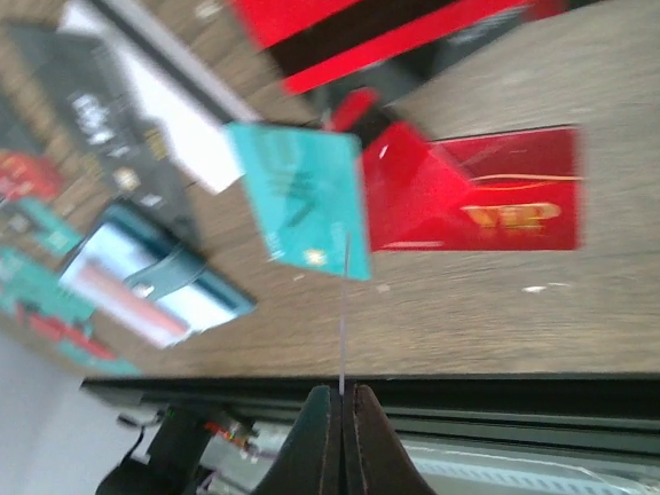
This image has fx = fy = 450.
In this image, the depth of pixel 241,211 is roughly 21.8 cm.
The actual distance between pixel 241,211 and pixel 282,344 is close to 13.6 cm.
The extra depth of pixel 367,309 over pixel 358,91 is 10.1 cm.
